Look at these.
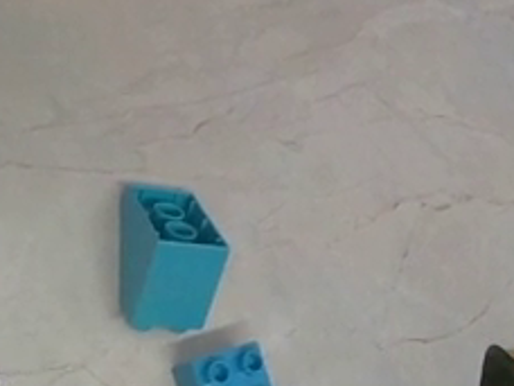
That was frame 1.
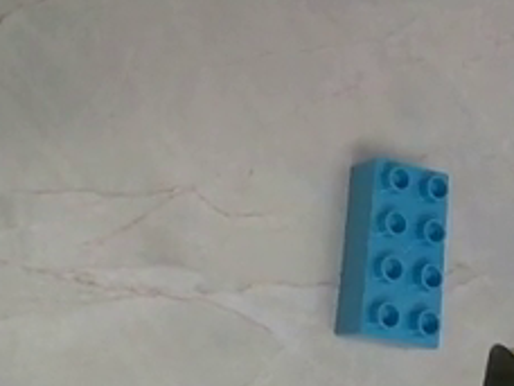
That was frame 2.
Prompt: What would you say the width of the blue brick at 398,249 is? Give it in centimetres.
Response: 3.7 cm.

